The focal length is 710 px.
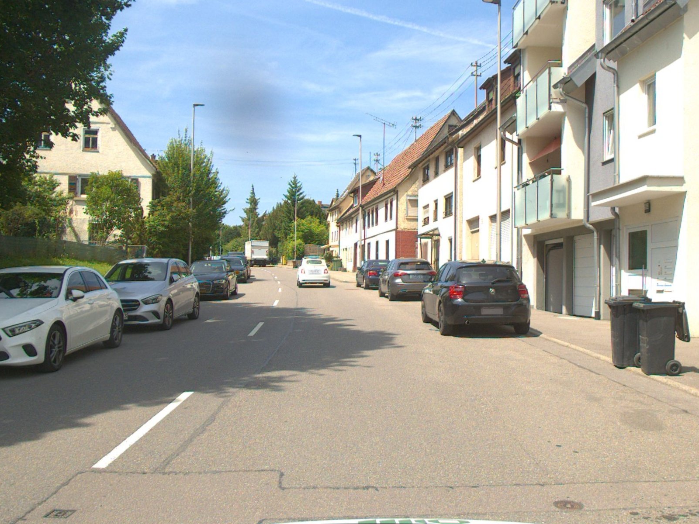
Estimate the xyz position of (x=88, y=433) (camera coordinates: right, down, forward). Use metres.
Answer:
(-2.32, 1.46, 6.38)

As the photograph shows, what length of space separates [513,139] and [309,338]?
45.7ft

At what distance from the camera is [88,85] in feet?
68.7

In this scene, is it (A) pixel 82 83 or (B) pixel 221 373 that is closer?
(B) pixel 221 373

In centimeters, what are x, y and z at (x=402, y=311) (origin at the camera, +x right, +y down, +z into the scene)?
(152, 133, 2002)

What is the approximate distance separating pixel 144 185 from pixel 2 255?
17.1m

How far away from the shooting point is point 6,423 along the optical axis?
22.2 feet

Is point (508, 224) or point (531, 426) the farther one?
point (508, 224)

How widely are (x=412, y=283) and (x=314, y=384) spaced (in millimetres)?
15564

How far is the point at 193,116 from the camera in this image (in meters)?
41.9

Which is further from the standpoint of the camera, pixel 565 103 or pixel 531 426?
pixel 565 103

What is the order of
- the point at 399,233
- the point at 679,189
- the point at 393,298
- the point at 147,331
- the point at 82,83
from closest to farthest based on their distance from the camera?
the point at 679,189 < the point at 147,331 < the point at 82,83 < the point at 393,298 < the point at 399,233

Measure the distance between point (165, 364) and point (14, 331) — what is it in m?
2.16

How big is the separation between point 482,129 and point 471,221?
14.9 ft

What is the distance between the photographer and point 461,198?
33458 mm

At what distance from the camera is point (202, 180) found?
1683 inches

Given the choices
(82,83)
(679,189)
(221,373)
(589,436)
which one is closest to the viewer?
(589,436)

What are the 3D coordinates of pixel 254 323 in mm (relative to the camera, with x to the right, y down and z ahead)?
(-2284, 1413, 16995)

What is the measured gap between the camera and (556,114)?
62.3 feet

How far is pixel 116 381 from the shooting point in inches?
358

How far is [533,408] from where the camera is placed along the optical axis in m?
7.14

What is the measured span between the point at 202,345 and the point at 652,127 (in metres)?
9.89

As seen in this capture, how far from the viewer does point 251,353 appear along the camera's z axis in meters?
11.7
